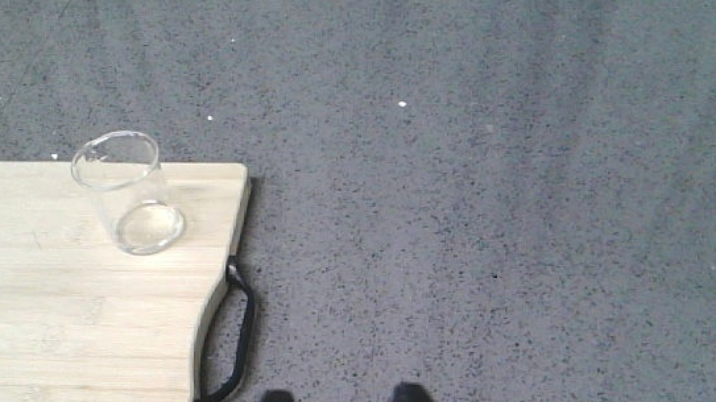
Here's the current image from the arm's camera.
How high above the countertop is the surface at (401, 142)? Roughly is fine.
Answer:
~0 inches
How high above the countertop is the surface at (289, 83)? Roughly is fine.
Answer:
~0 inches
